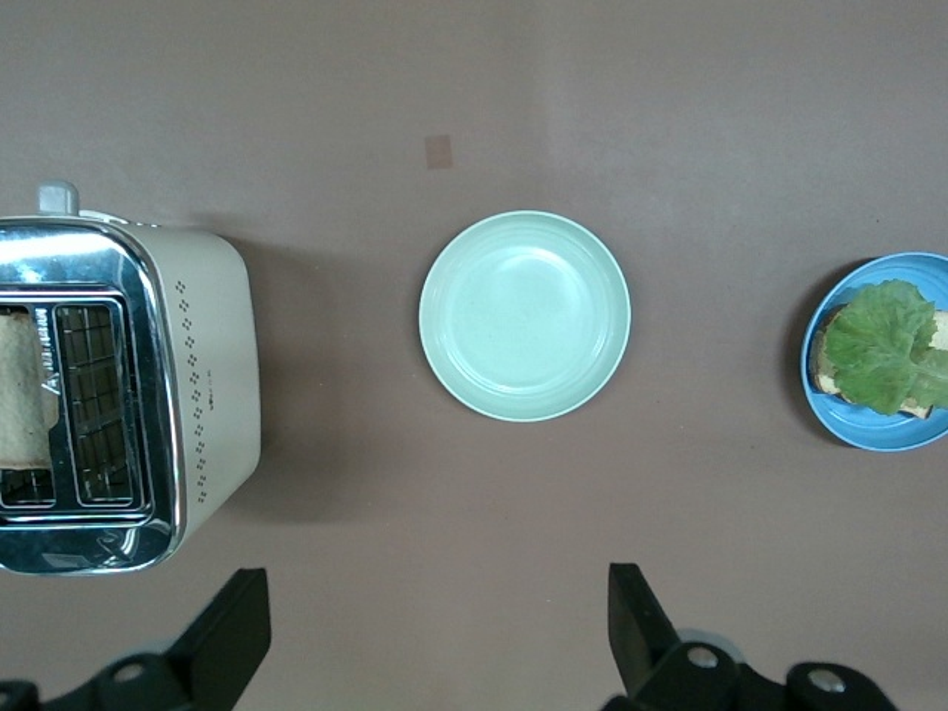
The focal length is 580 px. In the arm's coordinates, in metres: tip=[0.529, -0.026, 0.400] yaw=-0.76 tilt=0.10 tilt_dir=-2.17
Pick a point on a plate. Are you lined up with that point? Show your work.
Plate: at (525, 314)
Where the gripper would land: (461, 349)
Gap right in the picture ≈ 0.062 m
Gap up in the picture ≈ 0.032 m
Picture right, in the arm's axes = (cos(yaw), sin(yaw)) = (cos(-0.76), sin(-0.76)) = (0.725, -0.689)
Picture up, in the arm's axes = (-sin(yaw), cos(yaw)) = (0.689, 0.725)
Move = gap right * picture right + gap up * picture up = 0.062 * (0.725, -0.689) + 0.032 * (0.689, 0.725) = (0.067, -0.020) m
New position = tip + move = (0.529, -0.026) + (0.067, -0.020) = (0.596, -0.046) m
Length of the move = sqrt(0.067^2 + (-0.020)^2) = 0.070 m
Lined up (within 0.02 m)? 0.070 >= 0.02, so no
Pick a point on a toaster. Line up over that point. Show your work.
Toaster: at (129, 378)
Where the gripper would land: (461, 349)
Gap right in the picture ≈ -0.219 m
Gap up in the picture ≈ 0.014 m (measured parallel to the ground, though from here the point appears below the landing spot)
Picture right, in the arm's axes = (cos(yaw), sin(yaw)) = (cos(-0.76), sin(-0.76)) = (0.725, -0.689)
Picture up, in the arm's axes = (-sin(yaw), cos(yaw)) = (0.689, 0.725)
Move = gap right * picture right + gap up * picture up = -0.219 * (0.725, -0.689) + 0.014 * (0.689, 0.725) = (-0.149, 0.161) m
New position = tip + move = (0.529, -0.026) + (-0.149, 0.161) = (0.380, 0.135) m
Length of the move = sqrt((-0.149)^2 + 0.161^2) = 0.219 m
Lined up before moving (within 0.02 m)? 0.219 >= 0.02, so no
